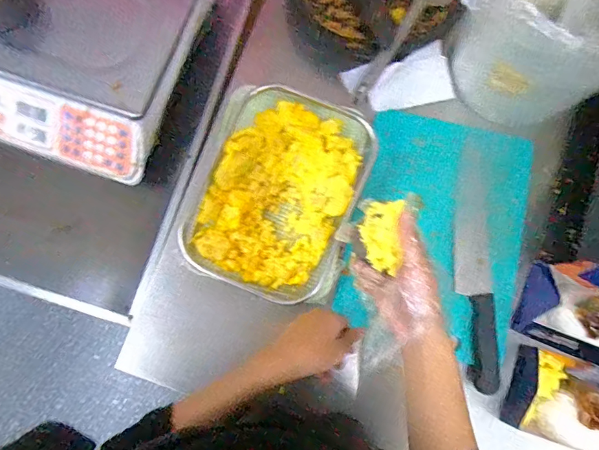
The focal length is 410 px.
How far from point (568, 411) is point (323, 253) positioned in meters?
0.371

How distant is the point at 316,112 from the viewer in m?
0.604

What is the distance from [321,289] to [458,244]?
0.703 feet

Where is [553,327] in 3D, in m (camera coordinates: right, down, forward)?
(0.343, 0.138, 0.550)

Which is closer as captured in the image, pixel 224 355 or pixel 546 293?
pixel 546 293

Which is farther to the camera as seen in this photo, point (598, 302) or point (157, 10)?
point (157, 10)

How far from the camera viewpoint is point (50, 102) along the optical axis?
62.0 cm

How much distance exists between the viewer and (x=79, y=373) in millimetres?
599

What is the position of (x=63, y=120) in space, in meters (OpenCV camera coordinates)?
(-0.352, -0.157, 0.609)

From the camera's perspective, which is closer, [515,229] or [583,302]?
[583,302]

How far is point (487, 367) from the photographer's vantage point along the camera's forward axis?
55.8 centimetres

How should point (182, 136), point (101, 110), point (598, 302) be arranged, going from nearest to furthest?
point (598, 302) → point (101, 110) → point (182, 136)

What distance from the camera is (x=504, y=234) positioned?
59.2cm

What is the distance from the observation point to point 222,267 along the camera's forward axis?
22.51 inches

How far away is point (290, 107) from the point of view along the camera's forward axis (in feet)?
1.965

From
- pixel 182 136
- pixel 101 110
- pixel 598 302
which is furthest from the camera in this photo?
pixel 182 136

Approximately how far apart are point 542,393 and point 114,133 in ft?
2.271

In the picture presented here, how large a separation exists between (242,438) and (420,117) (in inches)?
20.69

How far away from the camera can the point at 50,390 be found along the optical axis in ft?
1.893

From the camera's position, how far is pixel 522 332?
570 millimetres

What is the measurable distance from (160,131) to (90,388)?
403 mm

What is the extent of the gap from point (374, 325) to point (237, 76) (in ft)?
1.575

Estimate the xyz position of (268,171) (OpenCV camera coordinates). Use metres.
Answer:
(-0.046, -0.080, 0.608)
